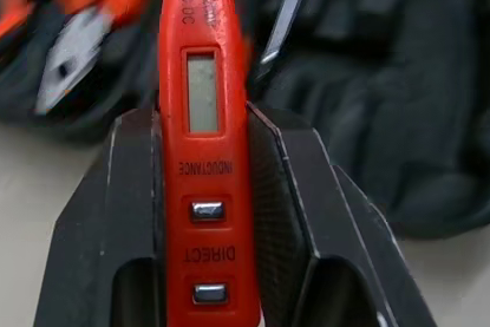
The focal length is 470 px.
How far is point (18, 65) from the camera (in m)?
0.24
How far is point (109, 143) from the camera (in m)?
0.07
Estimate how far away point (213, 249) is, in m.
0.08
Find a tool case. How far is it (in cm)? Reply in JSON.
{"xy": [412, 54], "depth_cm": 20.7}
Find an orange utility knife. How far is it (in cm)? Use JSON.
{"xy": [214, 299], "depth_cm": 7.6}
